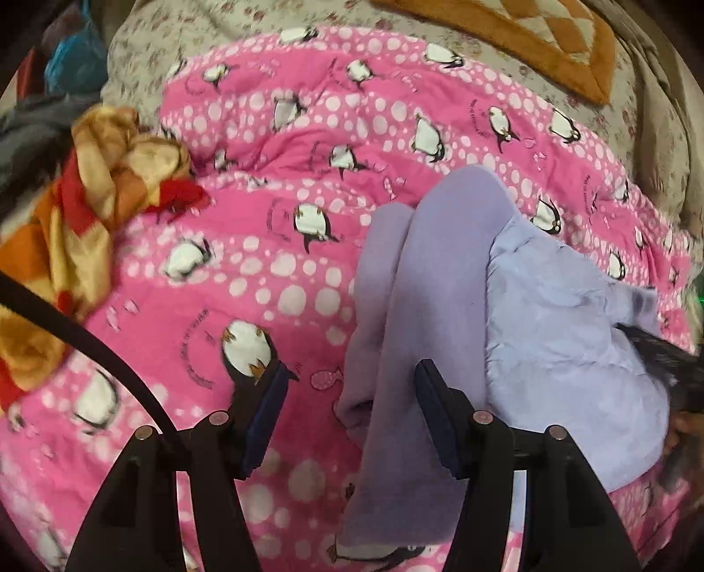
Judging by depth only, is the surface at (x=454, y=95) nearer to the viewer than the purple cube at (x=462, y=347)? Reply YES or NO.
No purple cube visible
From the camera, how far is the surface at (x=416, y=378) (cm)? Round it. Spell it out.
Eleven centimetres
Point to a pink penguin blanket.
(x=273, y=281)
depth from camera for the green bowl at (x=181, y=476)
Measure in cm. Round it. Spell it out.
No green bowl visible
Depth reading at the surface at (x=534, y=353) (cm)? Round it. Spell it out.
Twelve centimetres
